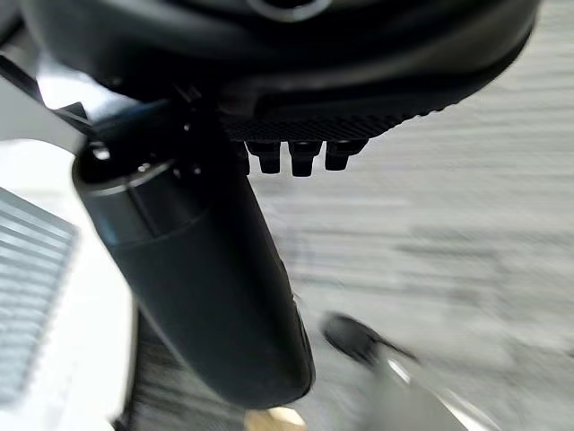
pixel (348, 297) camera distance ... 63 centimeters
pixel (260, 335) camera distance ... 7 centimeters
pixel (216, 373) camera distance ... 7 centimeters
